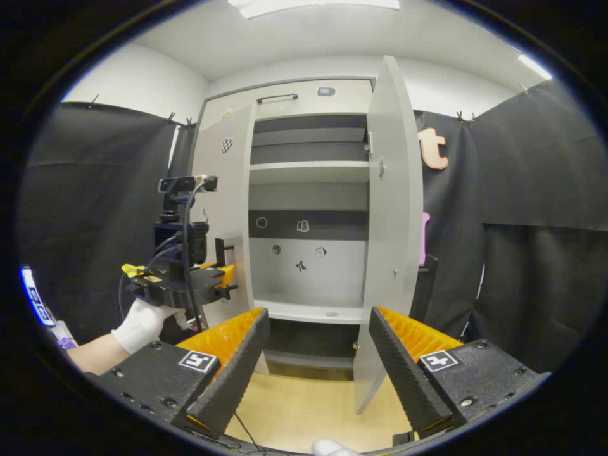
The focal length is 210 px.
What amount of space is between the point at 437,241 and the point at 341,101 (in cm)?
89.4

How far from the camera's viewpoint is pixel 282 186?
0.81 metres

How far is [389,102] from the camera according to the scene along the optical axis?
203mm

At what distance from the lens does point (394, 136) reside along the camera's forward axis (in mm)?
211

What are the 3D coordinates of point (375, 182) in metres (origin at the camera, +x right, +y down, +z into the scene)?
(0.140, -0.103, 0.376)

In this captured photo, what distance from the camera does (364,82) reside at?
41.2 cm

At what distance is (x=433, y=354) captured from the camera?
0.199ft

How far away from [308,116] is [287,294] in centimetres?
71.8

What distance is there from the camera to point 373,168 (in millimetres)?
378

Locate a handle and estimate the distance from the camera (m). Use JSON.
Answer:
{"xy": [278, 98], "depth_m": 0.461}

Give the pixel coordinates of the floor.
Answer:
[302,411]

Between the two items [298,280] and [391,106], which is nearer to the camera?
[391,106]

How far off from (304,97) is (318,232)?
0.56 meters

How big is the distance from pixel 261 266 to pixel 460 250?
1.04 meters

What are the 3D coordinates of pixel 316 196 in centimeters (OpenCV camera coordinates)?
(5.1, -14.1, 79.3)

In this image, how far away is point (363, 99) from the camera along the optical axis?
1.364 ft

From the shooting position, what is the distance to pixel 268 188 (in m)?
0.82

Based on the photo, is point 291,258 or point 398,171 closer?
point 398,171
